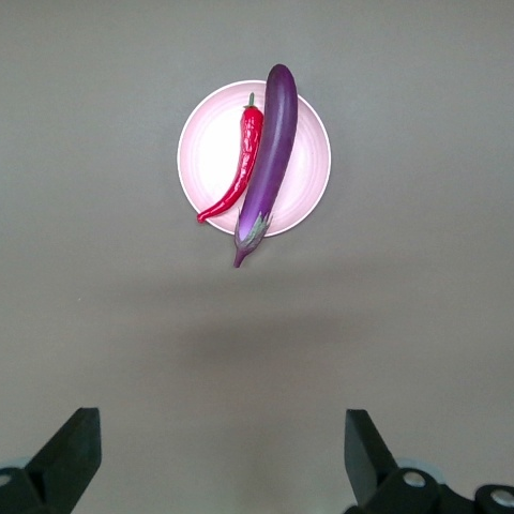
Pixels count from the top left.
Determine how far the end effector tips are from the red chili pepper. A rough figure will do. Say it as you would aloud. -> forty-three centimetres
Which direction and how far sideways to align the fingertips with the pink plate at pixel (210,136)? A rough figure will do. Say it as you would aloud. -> left four centimetres
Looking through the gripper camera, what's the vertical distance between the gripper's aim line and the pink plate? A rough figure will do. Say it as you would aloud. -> up nineteen centimetres
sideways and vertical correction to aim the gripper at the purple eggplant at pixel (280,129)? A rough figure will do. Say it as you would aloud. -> right four centimetres, up nineteen centimetres
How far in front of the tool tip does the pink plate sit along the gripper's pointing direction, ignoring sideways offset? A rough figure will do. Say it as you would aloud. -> forty centimetres
